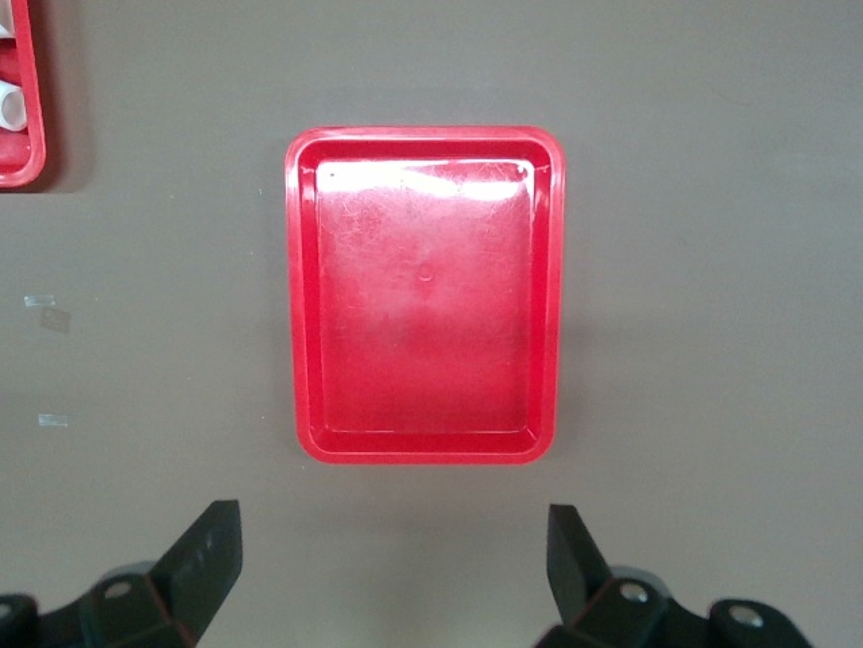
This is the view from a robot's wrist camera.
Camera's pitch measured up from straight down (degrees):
10°
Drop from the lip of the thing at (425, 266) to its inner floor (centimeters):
3.0 cm
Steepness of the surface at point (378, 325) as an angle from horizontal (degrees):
0°
